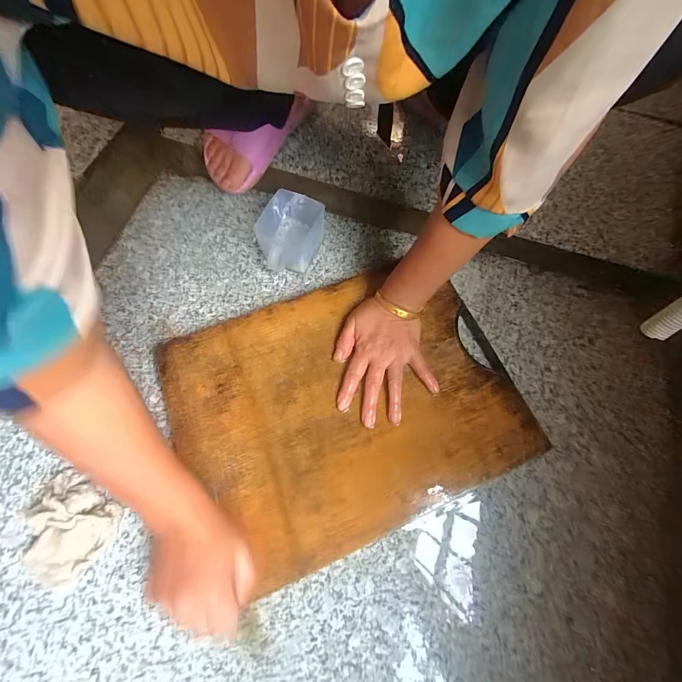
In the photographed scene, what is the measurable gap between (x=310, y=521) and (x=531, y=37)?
16.28 inches

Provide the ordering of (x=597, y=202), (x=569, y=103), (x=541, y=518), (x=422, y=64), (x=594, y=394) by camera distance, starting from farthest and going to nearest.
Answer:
(x=597, y=202)
(x=594, y=394)
(x=541, y=518)
(x=422, y=64)
(x=569, y=103)

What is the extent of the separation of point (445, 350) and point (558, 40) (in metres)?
0.306

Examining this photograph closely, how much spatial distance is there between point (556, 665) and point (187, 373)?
19.65 inches

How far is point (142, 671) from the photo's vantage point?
1.043 feet

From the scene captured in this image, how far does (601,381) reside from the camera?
41.9cm

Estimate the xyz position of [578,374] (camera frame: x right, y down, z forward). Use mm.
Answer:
(305, 43, 422)

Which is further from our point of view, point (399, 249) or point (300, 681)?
point (399, 249)

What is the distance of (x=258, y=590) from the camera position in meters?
0.325

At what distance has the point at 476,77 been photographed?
23.4 cm

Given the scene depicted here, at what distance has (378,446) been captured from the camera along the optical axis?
387mm

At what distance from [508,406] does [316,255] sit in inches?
12.87

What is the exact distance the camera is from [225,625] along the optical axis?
0.278 meters

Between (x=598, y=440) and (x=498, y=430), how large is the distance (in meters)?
0.138

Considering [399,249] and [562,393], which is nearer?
[562,393]

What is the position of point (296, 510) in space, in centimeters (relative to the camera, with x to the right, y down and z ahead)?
(-4.8, 18.0, 35.1)

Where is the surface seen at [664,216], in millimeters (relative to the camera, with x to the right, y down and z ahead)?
(460, -177, 461)

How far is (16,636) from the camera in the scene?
32.3 centimetres

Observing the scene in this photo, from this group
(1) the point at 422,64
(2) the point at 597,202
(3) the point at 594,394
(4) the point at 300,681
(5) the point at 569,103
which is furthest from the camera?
(2) the point at 597,202

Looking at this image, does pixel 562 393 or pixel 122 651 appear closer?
pixel 122 651

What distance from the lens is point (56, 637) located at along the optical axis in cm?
32.5

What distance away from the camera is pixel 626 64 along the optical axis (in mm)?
161

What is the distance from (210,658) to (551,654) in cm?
34.0
